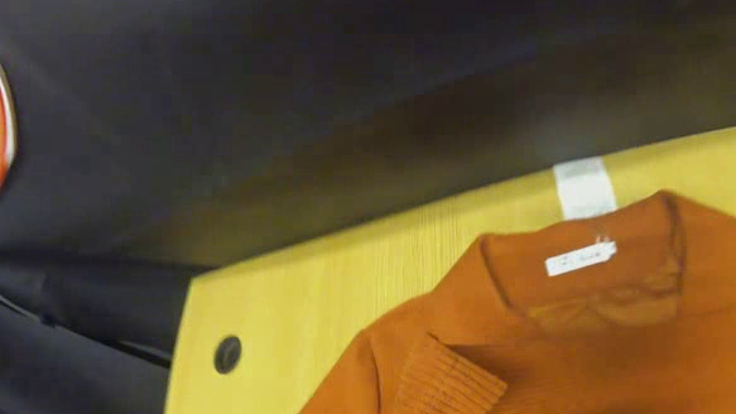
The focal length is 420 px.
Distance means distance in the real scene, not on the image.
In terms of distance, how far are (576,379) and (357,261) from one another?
0.856ft

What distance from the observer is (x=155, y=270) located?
51.4 cm

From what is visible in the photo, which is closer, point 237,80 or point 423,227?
point 237,80

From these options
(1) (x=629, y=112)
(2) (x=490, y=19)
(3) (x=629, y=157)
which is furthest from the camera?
(3) (x=629, y=157)

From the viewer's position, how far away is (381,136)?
29.2cm

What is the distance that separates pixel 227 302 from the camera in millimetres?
514

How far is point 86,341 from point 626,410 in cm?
79.9

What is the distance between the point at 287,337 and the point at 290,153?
0.238 metres

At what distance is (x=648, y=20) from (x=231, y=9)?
235 millimetres

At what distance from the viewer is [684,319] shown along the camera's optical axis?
205 millimetres

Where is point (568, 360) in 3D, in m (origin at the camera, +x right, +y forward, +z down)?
(0.136, 0.231, 0.113)

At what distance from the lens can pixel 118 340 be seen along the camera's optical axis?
2.062 ft

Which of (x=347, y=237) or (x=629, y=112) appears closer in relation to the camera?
(x=629, y=112)

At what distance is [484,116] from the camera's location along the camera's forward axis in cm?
27.5

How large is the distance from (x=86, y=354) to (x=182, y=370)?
0.271 metres

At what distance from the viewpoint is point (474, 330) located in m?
0.290

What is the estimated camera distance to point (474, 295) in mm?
307

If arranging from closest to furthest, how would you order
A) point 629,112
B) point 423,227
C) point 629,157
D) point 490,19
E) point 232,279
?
point 490,19
point 629,112
point 629,157
point 423,227
point 232,279

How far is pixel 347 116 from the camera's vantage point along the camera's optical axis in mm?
269

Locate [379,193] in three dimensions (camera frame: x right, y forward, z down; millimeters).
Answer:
(10, 377, -14)

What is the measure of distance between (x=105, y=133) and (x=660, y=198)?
423 millimetres

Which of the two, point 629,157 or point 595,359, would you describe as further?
point 629,157

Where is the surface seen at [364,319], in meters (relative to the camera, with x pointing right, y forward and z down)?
(-0.004, 0.377, 0.123)
